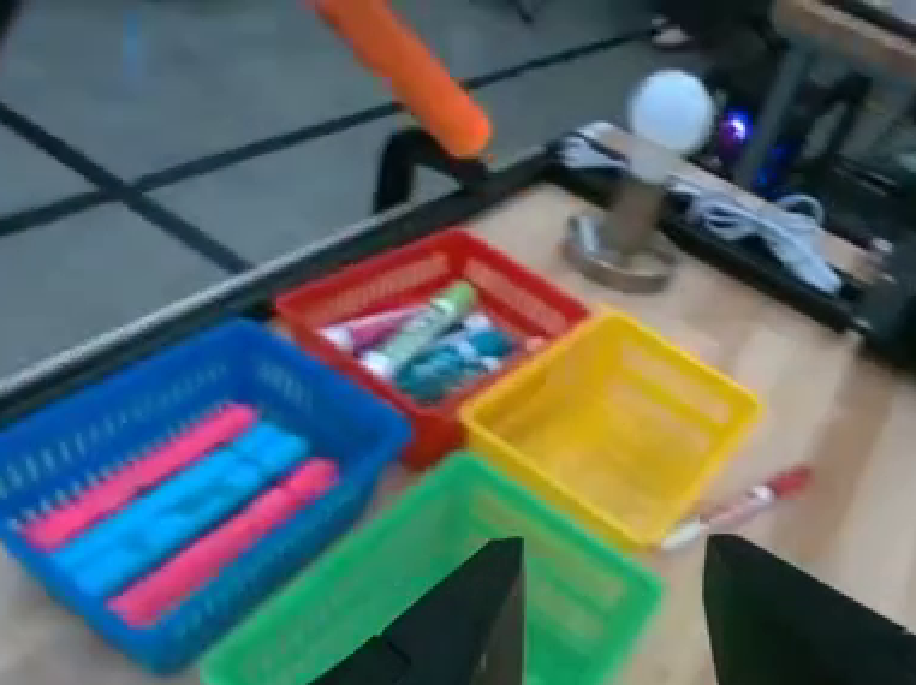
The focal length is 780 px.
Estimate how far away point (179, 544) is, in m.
0.332
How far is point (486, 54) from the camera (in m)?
3.502
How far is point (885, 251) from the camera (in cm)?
76.3
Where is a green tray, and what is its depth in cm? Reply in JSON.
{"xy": [590, 592], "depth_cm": 35.5}
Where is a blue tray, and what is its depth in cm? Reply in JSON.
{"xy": [20, 472], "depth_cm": 31.6}
